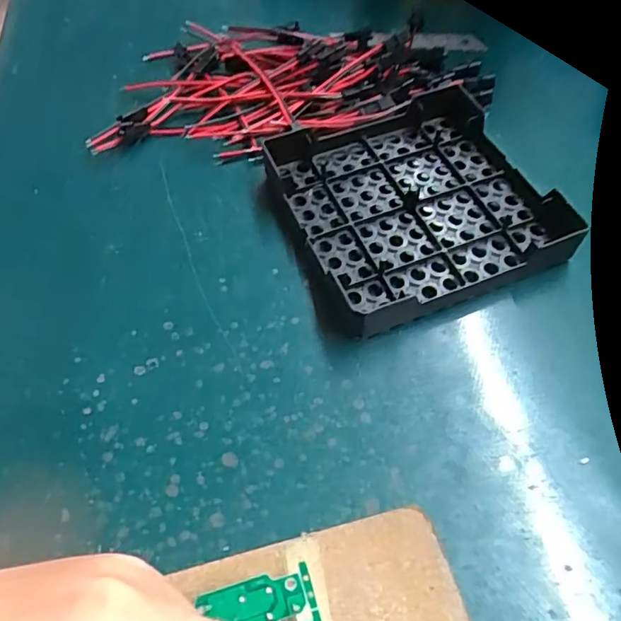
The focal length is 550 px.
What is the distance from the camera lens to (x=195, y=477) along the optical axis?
0.213m

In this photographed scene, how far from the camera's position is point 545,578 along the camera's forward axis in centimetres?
19.1

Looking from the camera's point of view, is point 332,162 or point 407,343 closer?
point 407,343

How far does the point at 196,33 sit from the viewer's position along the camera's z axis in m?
0.345

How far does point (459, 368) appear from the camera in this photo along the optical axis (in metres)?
0.233

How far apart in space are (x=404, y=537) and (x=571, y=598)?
5.8cm

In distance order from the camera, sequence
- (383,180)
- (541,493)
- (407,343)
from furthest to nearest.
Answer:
1. (383,180)
2. (407,343)
3. (541,493)

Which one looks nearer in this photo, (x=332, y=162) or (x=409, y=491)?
(x=409, y=491)

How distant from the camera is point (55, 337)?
25.1 cm

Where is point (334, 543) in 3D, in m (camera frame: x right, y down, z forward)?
(0.008, 0.083, 0.198)

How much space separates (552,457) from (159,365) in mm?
164

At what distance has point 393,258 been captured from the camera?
258 mm

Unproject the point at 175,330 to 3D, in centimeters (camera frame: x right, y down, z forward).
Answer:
(-6.1, 0.9, 24.8)

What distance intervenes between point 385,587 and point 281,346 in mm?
103

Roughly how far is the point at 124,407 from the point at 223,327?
53 millimetres

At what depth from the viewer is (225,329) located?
0.247 m

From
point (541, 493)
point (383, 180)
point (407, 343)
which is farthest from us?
point (383, 180)

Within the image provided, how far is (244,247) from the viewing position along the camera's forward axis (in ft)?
0.895

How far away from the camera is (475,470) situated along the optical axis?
8.37 inches

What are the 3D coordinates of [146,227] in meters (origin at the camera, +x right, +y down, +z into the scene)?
(-0.083, -0.042, 0.281)

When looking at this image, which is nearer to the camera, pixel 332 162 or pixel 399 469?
pixel 399 469

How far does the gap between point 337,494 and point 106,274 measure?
0.501ft

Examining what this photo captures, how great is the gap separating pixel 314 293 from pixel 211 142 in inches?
4.60
